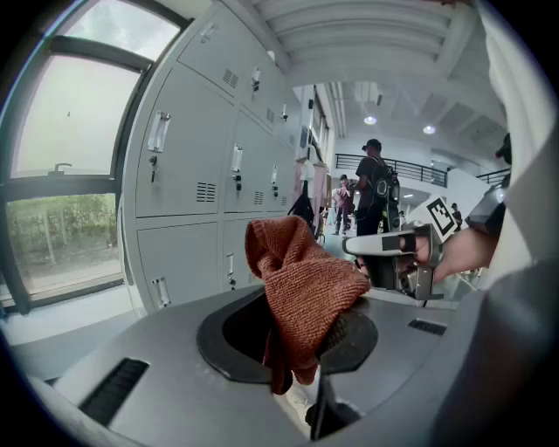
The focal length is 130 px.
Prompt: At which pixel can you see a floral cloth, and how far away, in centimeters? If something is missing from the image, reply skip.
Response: skip

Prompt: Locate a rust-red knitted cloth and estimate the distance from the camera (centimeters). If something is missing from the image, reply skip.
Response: [301, 293], 7.5 cm

